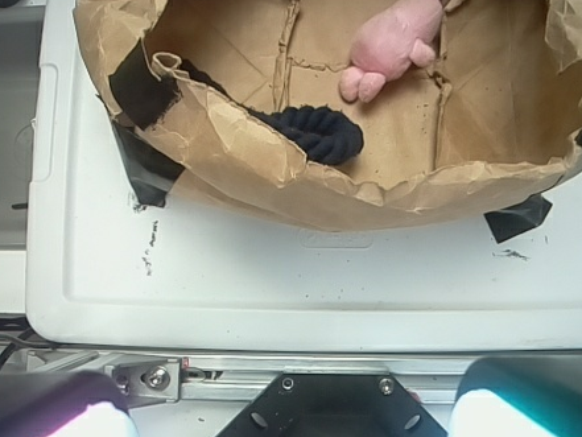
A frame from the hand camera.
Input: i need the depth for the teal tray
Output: Teal tray not found
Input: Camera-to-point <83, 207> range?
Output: 29.1 centimeters
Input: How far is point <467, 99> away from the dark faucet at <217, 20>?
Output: No dark faucet visible
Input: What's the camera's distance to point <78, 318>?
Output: 28.1 centimeters
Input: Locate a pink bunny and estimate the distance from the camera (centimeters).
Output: <399, 36>, 26.9 centimeters
